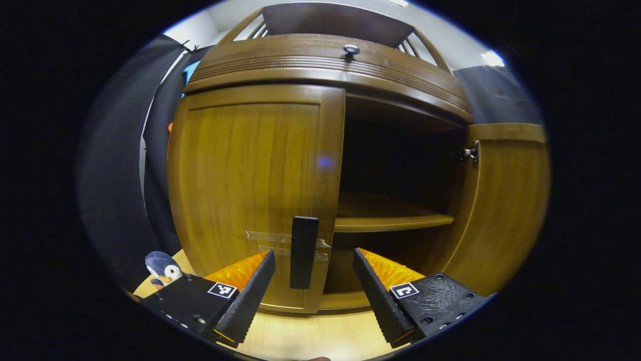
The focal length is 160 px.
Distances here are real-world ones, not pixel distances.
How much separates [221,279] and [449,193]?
384mm

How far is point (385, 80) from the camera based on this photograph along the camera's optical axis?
0.579ft

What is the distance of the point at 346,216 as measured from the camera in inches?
10.34

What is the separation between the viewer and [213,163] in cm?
18.2

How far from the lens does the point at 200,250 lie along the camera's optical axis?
7.96 inches

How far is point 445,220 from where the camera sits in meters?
0.229

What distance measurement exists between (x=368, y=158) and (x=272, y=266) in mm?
441

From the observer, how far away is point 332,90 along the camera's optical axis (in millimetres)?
180

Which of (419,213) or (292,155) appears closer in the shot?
(292,155)

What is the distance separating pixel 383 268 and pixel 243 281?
103 mm

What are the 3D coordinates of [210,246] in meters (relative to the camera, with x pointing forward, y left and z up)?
(0.203, 0.184, -0.125)

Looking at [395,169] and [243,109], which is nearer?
[243,109]

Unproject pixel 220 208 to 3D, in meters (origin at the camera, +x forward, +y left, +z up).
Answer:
(0.195, 0.141, -0.045)

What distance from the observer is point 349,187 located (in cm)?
50.0

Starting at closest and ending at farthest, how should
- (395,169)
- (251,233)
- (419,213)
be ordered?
(251,233) < (419,213) < (395,169)

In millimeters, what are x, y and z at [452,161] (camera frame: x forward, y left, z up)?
(244, -274, 46)

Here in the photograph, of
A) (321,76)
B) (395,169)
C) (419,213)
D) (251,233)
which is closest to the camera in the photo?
(321,76)

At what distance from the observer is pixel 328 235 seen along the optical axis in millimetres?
220

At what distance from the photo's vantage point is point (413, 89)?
17.9 cm

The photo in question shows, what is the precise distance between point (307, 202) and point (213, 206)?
139 mm

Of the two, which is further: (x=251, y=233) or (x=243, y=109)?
(x=251, y=233)

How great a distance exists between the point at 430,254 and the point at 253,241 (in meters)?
0.390

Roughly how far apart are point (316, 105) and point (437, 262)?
0.434 m
